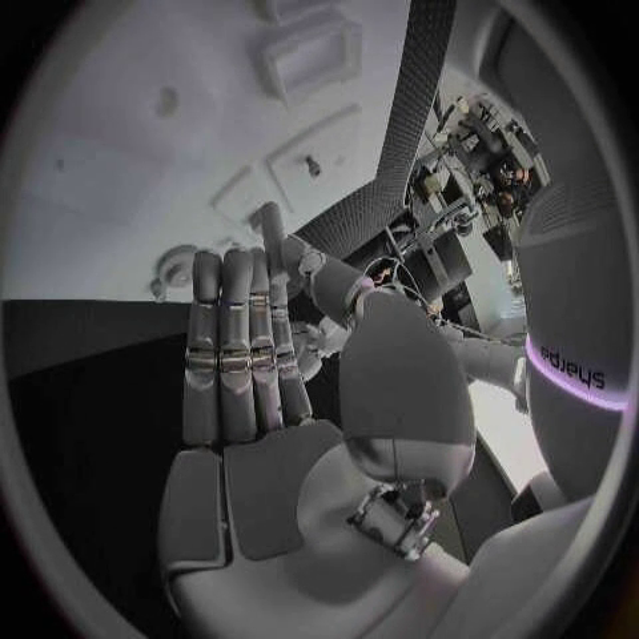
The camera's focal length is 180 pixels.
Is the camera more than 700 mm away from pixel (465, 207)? Yes.
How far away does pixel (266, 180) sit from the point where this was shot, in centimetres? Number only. 17.3
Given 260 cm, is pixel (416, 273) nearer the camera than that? Yes.
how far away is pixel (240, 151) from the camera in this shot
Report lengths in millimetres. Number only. 125
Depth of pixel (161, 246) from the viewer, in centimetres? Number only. 14.7
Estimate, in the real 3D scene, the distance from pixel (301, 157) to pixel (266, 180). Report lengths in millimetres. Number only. 43
